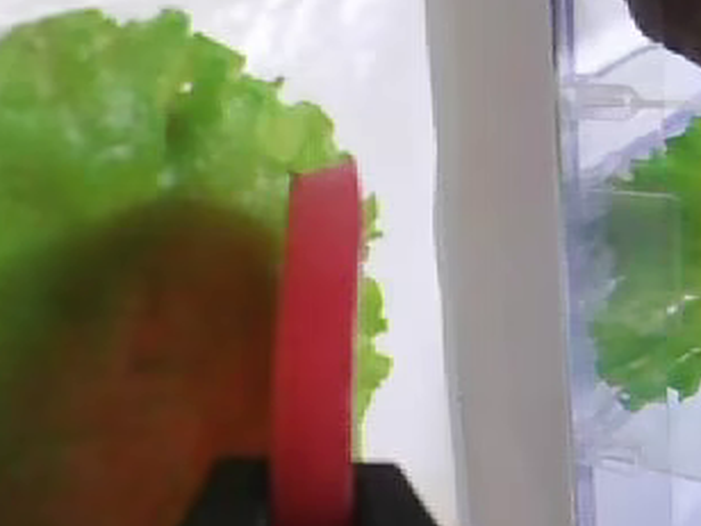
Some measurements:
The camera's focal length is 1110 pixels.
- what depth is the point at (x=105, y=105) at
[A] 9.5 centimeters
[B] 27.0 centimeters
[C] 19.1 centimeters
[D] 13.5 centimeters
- [D]
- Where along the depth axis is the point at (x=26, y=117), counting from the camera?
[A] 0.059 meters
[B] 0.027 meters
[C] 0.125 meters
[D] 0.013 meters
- [C]
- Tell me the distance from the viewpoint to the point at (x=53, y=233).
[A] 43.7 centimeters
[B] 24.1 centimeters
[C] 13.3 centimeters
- [C]
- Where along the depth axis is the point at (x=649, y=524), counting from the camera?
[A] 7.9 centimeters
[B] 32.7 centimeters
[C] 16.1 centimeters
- [B]
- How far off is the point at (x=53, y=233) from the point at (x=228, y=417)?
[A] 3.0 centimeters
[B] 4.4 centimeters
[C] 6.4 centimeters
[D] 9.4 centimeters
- [B]
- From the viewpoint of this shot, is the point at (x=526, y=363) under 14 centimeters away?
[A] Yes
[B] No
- [B]
